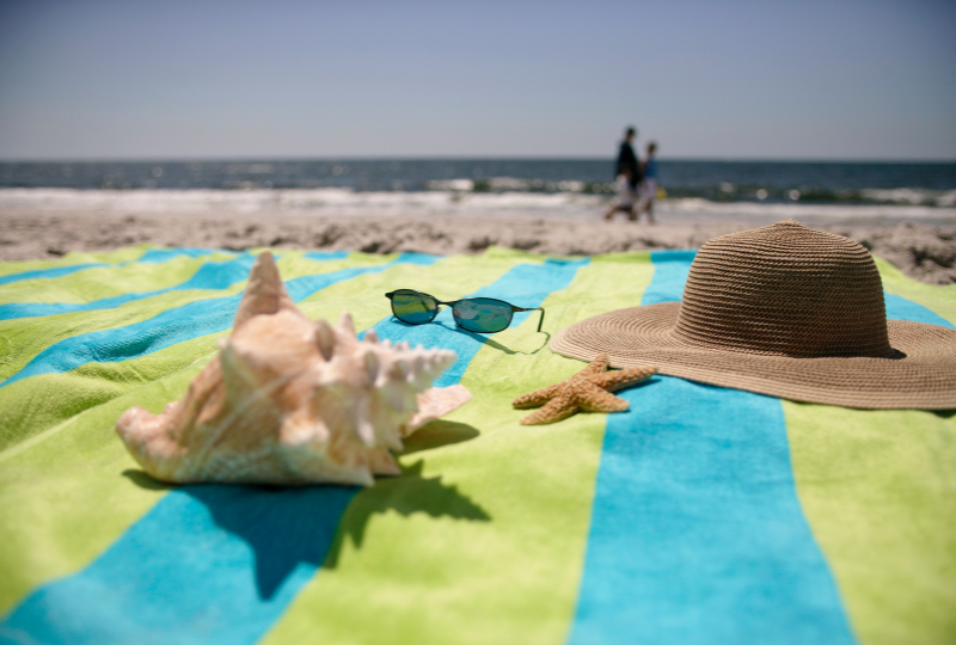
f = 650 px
Identify the one closer to the camera: the starfish or the green reflective lens at (483, 314). Answer: The starfish
What is the true 3D distance from the hat crown at (785, 294) to the conch shell at (293, 400) in cm? Answer: 37.9 cm
Distance of the conch shell from the lens in cm? Answer: 35.8 cm
Farther one, the sunglasses or the hat crown? Answer: The sunglasses
i need the depth for point (121, 529)
In cm, please. Answer: 35.6 cm
